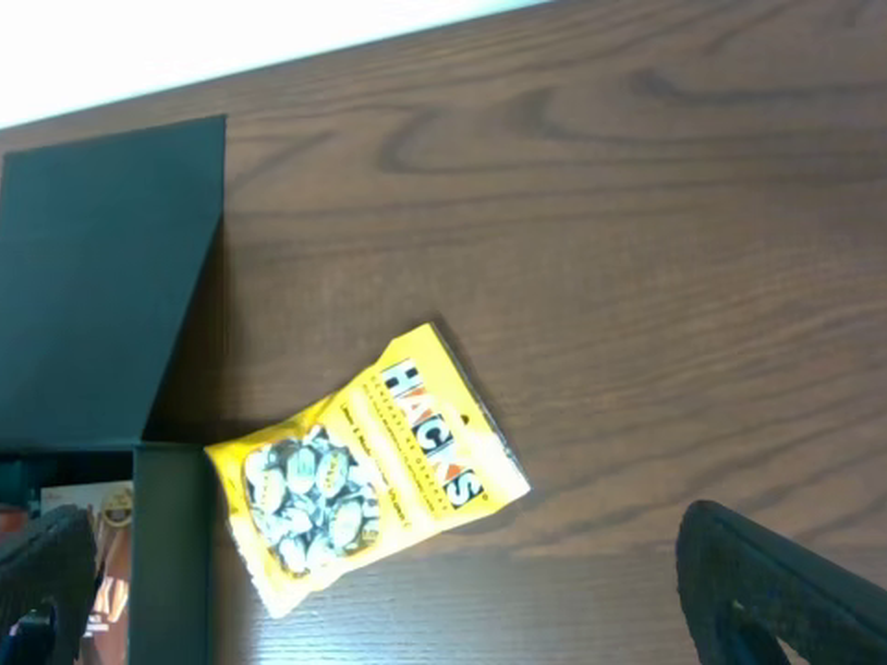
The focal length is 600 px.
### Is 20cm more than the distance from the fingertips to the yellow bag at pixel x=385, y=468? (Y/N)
N

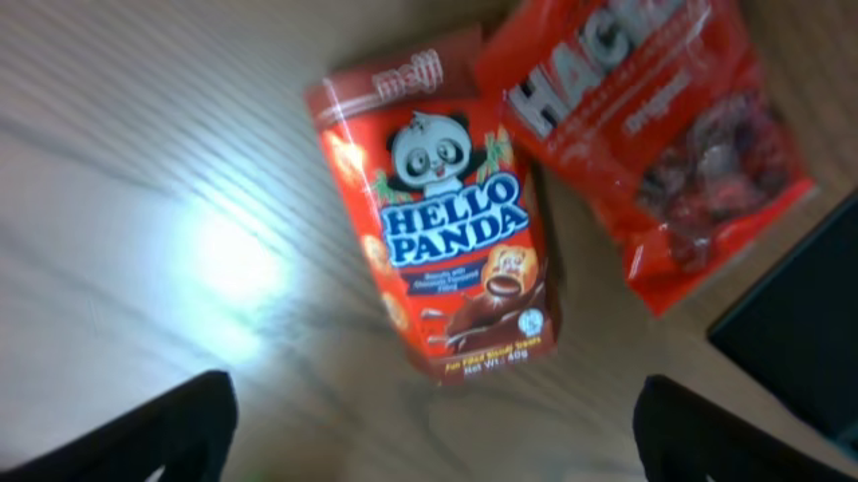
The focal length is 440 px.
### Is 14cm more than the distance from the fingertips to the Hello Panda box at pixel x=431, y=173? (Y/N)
Y

